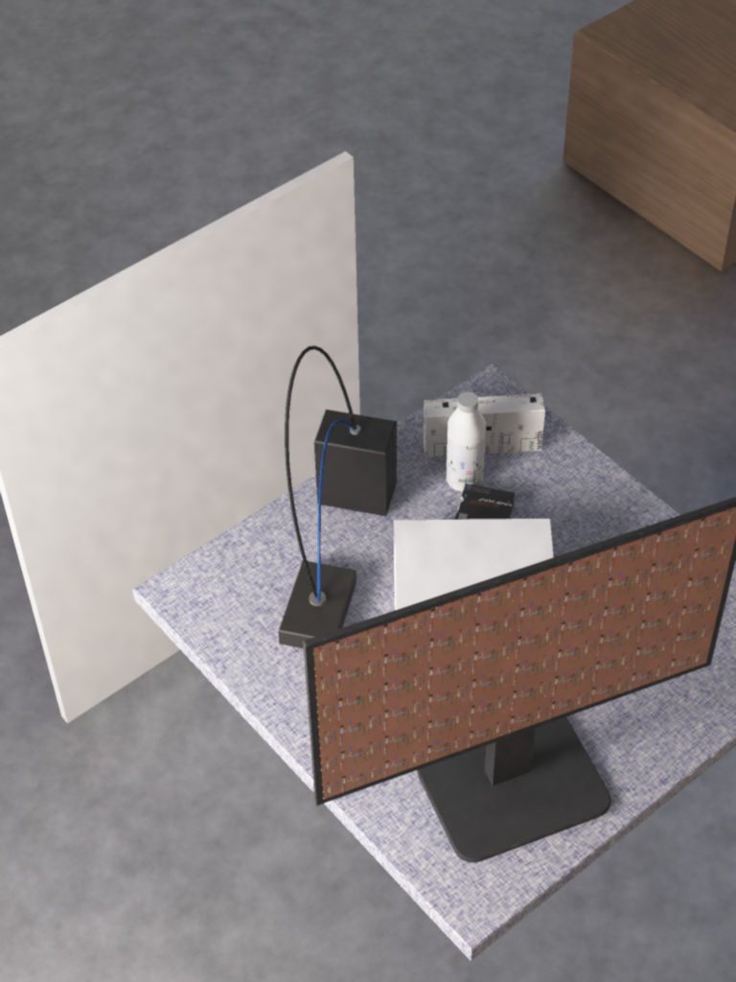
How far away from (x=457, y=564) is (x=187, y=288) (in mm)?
678

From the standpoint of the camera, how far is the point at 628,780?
2287 millimetres

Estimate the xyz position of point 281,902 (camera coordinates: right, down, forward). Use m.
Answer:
(-0.151, 0.717, 3.023)

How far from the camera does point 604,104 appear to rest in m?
4.07

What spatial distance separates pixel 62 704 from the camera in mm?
3220

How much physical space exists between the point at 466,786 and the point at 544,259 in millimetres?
2056

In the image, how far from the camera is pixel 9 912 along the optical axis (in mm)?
3019

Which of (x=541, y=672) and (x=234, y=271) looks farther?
(x=234, y=271)

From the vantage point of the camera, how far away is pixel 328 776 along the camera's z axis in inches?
81.66

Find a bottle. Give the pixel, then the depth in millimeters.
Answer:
[466, 443], 2531 millimeters

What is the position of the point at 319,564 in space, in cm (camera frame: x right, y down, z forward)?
(-6.6, 10.0, 236.0)

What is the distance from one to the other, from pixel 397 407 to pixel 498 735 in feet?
5.57

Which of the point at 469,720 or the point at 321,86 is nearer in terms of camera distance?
the point at 469,720

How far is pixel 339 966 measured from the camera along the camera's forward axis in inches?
115.98

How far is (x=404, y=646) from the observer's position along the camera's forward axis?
1934mm

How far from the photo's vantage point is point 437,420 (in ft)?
8.52

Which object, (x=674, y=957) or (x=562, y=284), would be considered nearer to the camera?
(x=674, y=957)

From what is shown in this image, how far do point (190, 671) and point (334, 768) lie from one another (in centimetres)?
130.9
